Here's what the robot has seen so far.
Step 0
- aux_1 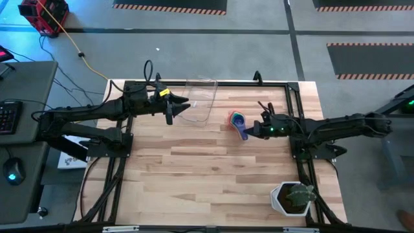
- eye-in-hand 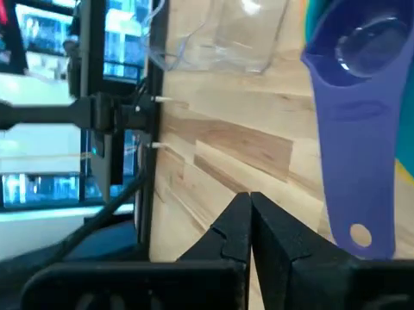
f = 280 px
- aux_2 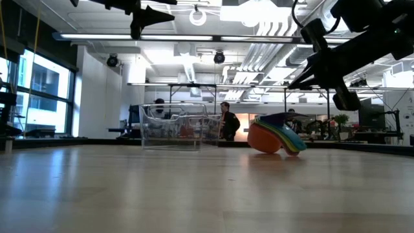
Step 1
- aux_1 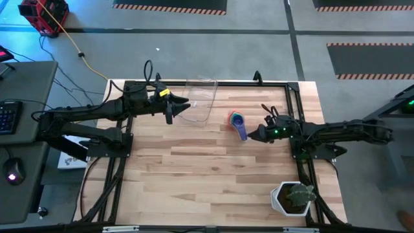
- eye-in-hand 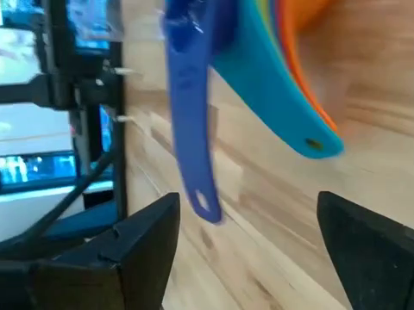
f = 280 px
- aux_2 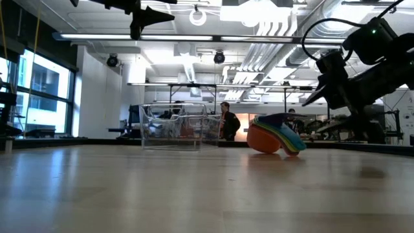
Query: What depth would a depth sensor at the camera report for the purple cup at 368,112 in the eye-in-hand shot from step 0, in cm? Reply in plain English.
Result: About 11.6 centimeters from the camera.
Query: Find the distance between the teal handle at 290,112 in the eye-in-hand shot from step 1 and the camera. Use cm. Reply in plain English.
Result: I'd say 12.5 centimeters.
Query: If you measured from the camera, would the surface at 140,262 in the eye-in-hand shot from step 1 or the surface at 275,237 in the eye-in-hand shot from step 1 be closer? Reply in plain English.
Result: The surface at 140,262 in the eye-in-hand shot from step 1, by the look of it.
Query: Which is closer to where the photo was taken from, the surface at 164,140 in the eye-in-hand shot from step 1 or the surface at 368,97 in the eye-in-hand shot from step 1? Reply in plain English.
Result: The surface at 368,97 in the eye-in-hand shot from step 1.
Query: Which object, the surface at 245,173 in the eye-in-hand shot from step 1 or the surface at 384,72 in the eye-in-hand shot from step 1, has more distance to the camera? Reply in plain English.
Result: That's the surface at 245,173 in the eye-in-hand shot from step 1.
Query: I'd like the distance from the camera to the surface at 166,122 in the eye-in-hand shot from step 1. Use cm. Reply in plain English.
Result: I'd estimate 41.2 centimeters.
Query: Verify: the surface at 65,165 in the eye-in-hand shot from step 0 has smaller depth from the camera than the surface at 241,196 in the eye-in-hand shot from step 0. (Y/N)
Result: N
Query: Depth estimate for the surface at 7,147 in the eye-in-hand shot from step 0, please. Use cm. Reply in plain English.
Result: Maybe 286.2 centimeters.
